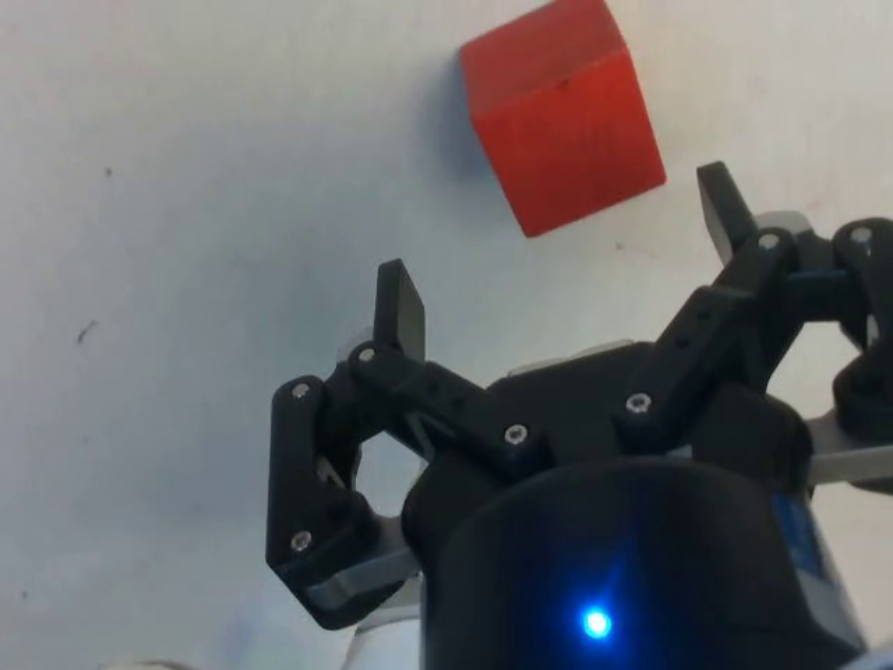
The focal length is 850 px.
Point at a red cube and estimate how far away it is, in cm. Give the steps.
Pixel: (560, 115)
Edges: (483, 144), (636, 81)
Size in pixels = √((636 − 483)² + (144 − 81)²) = 165 px
Physical size ≈ 4.7 cm
Depth = focal length × physical size ÷ size in pixels = 850 × 4.7 ÷ 165 = 24.2 cm
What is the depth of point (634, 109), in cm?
25.0
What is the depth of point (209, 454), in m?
0.42
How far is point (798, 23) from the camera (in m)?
0.29
